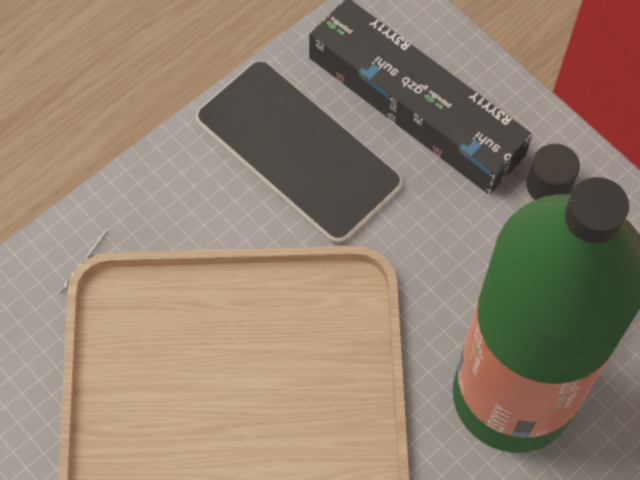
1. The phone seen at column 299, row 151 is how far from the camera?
102.4 cm
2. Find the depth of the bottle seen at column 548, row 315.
71.8 cm
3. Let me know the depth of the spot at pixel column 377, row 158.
102.2 cm
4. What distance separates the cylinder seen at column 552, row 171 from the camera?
98.5 cm
